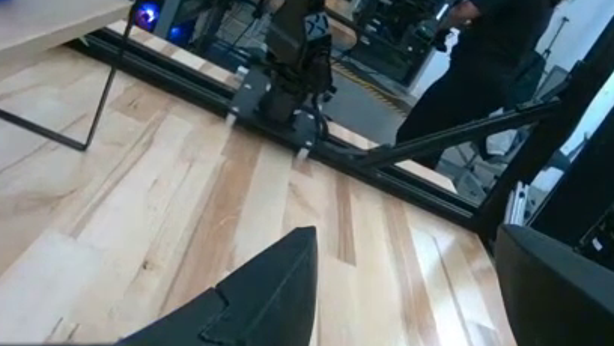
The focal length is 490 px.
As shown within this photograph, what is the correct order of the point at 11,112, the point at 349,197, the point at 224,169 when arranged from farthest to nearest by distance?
the point at 349,197, the point at 224,169, the point at 11,112

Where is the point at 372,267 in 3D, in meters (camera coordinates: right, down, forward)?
(0.075, 0.105, 0.544)

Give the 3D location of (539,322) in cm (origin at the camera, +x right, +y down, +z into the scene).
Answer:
(4.1, 2.7, 8.2)

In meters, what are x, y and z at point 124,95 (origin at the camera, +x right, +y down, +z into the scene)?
(-0.221, -0.095, 0.627)

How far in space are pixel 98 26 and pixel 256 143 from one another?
1.056 ft

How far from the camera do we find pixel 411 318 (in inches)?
19.50

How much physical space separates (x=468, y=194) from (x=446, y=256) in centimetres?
23.0

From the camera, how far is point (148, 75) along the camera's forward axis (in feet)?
2.26

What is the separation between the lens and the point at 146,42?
0.79 meters

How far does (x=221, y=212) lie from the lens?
50.6cm

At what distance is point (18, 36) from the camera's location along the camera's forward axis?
0.28 metres

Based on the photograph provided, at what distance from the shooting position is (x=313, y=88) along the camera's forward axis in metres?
0.67

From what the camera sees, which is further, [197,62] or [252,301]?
[197,62]

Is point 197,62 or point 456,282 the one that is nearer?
point 456,282

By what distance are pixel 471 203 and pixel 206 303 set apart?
779 mm

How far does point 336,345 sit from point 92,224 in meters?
0.22

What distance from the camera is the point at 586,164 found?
9.325 ft

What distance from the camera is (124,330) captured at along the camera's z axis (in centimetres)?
34.1

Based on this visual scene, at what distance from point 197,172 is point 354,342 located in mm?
251

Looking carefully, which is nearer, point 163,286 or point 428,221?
point 163,286

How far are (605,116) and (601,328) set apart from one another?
3334 millimetres

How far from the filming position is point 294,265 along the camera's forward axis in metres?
0.09

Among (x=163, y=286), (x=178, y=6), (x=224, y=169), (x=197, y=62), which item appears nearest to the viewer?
(x=163, y=286)
